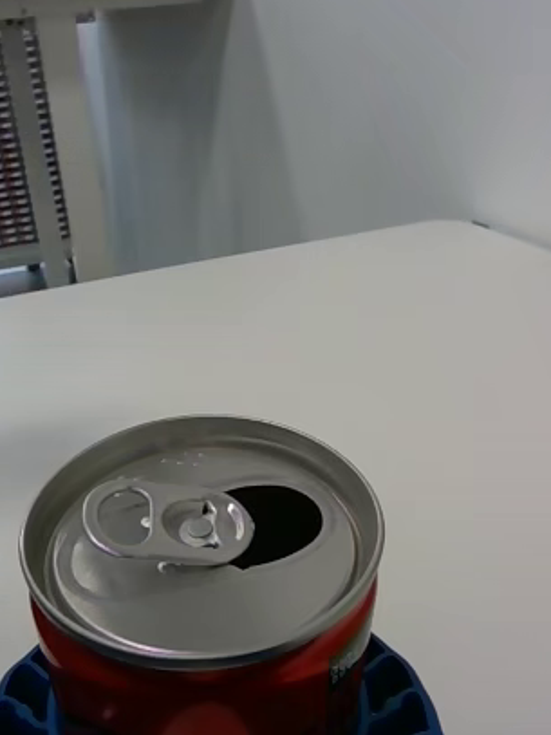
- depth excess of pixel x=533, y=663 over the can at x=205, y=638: 6 inches
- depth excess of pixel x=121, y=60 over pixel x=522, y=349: 61 inches
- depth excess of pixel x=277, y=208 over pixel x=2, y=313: 27 inches
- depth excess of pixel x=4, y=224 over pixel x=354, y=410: 109 inches
